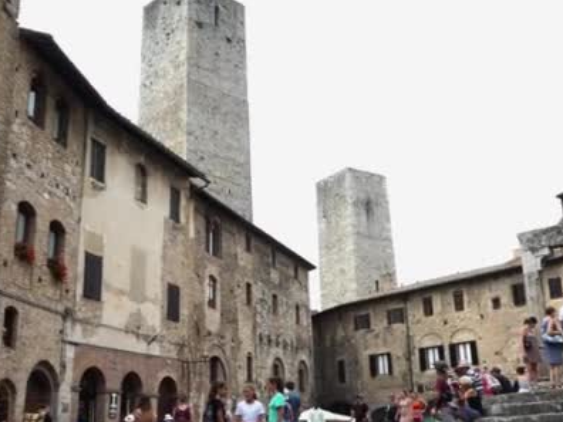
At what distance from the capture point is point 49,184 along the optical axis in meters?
17.8

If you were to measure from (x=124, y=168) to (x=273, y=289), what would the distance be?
40.0ft

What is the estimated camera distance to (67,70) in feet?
60.5

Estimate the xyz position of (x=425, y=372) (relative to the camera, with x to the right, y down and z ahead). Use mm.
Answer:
(7320, 8225, 35782)

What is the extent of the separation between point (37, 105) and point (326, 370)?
2649cm

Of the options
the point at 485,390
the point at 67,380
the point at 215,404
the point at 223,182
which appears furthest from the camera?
the point at 223,182

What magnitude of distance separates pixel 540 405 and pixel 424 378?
24777 mm

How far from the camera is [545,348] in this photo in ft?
44.0

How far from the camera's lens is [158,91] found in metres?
39.0

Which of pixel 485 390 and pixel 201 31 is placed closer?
pixel 485 390

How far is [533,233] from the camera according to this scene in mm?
19467

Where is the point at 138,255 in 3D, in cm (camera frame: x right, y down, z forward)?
(-423, 131, 2145)

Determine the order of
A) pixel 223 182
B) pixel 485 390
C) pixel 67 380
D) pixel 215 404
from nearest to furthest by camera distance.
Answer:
pixel 215 404 < pixel 485 390 < pixel 67 380 < pixel 223 182

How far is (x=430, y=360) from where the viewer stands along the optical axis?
1422 inches

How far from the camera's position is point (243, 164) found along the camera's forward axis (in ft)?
126

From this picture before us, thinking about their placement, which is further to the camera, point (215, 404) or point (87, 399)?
point (87, 399)

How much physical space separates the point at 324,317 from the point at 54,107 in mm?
25869

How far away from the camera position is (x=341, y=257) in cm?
5209

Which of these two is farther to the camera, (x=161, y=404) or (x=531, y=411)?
(x=161, y=404)

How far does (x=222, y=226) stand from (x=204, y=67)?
43.7 feet

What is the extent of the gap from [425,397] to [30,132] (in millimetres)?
24152

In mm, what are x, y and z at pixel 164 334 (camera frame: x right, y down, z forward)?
(-3637, 3850, 22417)

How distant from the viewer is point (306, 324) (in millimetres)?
35147
